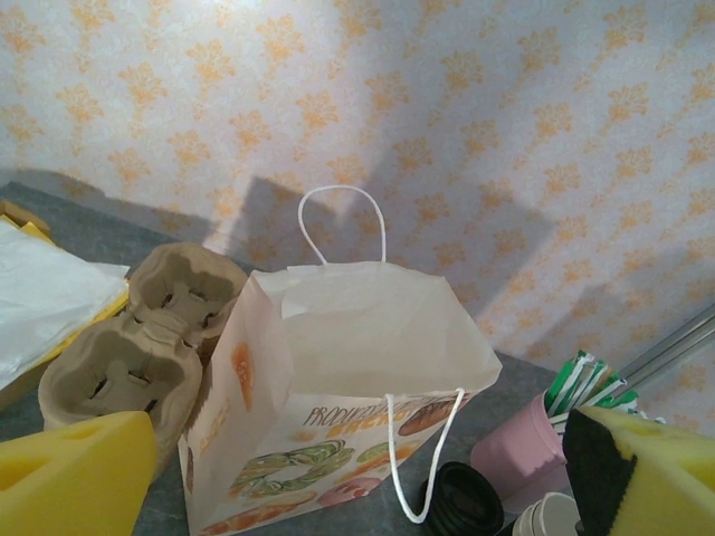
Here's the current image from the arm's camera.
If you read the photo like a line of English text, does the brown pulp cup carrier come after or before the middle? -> Before
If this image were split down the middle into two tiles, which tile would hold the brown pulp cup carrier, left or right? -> Left
